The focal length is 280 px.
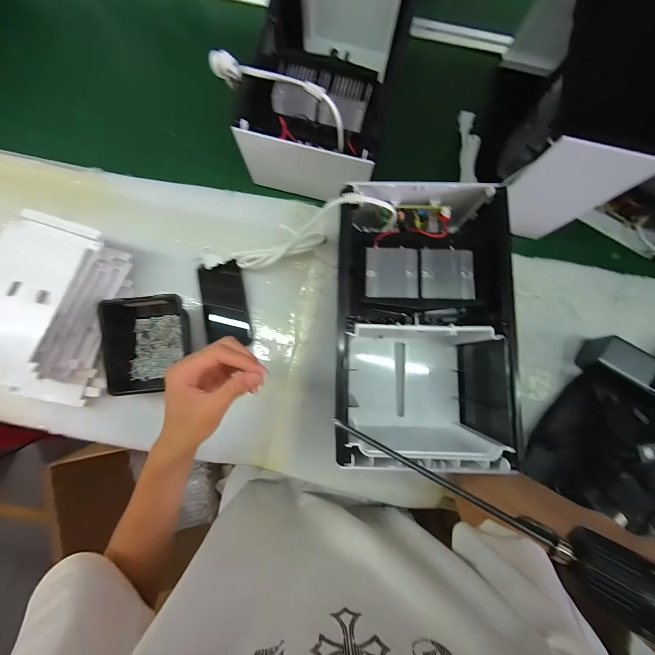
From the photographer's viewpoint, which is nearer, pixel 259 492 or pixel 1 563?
pixel 259 492

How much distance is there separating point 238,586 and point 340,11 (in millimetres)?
882

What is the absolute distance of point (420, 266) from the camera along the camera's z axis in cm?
35.9

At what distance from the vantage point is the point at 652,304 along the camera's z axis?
1.663ft

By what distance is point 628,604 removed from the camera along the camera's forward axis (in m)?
0.131

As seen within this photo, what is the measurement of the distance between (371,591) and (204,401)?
10.16 inches

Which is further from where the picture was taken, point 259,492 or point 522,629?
point 259,492

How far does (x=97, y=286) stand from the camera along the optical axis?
0.413m

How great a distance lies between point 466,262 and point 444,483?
0.906 feet

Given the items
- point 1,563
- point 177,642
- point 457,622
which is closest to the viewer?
point 177,642

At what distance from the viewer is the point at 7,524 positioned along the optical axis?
121.4cm

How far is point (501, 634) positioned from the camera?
0.239 metres

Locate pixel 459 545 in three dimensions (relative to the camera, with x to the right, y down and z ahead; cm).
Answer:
(16.3, 26.9, 34.2)

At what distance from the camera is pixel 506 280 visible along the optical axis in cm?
33.1

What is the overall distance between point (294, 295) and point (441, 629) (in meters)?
0.423

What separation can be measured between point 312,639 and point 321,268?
1.405 ft

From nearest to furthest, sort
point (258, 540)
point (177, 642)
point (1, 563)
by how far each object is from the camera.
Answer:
point (177, 642) < point (258, 540) < point (1, 563)

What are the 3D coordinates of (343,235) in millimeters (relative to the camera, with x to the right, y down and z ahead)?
(20, -114, 343)

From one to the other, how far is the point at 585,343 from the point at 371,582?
19.37 inches

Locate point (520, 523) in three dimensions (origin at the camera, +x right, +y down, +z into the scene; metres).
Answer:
(0.113, 0.115, 0.163)

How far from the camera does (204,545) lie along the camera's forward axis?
1.044 ft

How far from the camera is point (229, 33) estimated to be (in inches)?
31.20
